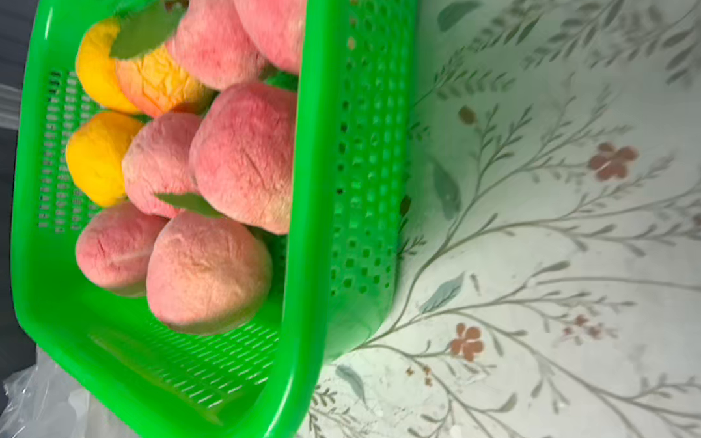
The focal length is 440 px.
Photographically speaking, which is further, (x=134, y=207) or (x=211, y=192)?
(x=134, y=207)

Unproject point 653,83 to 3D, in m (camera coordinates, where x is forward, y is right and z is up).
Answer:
(0.155, 0.108, 0.045)

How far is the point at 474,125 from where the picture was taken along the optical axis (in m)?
0.200

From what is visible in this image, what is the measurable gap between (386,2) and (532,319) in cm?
13.7

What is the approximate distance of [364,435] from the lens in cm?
23.0

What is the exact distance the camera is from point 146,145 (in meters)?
0.239

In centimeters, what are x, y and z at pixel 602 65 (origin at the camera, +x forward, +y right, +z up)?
(16.7, 9.6, 5.4)

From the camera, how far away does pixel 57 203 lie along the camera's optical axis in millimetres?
320

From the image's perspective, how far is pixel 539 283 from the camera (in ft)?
0.578

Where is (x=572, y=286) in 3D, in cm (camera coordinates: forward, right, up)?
(16.8, 8.6, -2.5)

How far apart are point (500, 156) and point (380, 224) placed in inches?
2.34

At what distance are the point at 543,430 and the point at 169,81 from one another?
24.7cm

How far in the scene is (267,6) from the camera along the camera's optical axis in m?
0.186

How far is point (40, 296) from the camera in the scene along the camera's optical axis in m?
0.303

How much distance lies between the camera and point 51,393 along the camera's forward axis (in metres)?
0.541

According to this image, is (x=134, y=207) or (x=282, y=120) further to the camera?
(x=134, y=207)

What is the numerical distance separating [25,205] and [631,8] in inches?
14.59

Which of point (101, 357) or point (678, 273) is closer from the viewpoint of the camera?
point (678, 273)

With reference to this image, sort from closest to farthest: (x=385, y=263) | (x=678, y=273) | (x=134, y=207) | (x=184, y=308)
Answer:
(x=678, y=273), (x=385, y=263), (x=184, y=308), (x=134, y=207)

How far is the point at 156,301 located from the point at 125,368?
0.038 meters

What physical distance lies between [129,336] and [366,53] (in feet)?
0.721

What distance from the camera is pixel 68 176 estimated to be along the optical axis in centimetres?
32.4

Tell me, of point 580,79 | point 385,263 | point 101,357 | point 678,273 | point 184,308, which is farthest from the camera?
point 101,357
